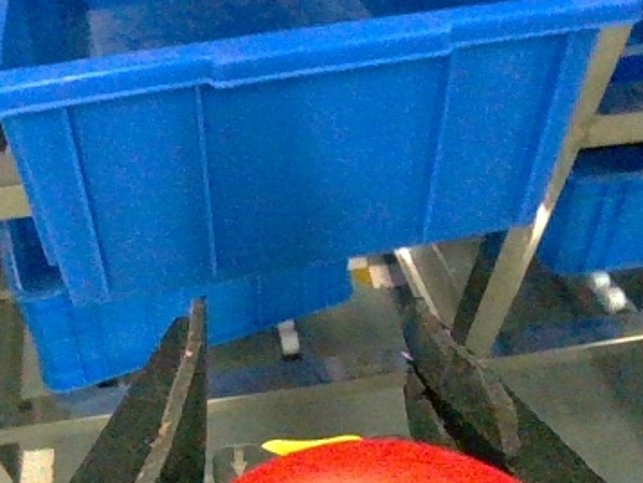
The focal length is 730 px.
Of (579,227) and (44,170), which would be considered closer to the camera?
(44,170)

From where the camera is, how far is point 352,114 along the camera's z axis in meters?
0.390

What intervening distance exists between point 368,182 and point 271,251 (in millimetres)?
73

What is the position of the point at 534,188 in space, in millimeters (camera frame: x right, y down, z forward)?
(134, -35, 484)

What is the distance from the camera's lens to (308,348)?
3.201 ft

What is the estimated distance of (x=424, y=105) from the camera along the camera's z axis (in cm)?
40.0

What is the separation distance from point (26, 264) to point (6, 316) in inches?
14.97

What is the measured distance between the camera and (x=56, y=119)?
34.4 cm

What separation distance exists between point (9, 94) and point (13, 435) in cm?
65.6

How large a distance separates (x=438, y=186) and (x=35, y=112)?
23.9 cm

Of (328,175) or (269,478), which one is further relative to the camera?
(328,175)

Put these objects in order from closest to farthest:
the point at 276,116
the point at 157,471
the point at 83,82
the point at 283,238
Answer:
the point at 157,471 → the point at 83,82 → the point at 276,116 → the point at 283,238

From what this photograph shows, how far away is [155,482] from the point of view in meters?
0.067

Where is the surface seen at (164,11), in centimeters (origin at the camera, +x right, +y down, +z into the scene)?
(-17.1, -25.2, 77.1)

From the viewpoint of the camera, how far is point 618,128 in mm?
632

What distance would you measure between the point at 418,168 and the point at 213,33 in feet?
1.272

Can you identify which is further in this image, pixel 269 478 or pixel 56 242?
pixel 56 242

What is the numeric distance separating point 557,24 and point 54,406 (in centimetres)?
72.7

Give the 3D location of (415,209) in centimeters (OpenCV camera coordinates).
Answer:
(5.7, -2.0, 46.2)

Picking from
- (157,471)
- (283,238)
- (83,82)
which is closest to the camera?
(157,471)

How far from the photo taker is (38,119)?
1.125 ft

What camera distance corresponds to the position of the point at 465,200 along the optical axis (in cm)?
47.2

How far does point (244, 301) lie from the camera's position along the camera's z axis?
35.82 inches
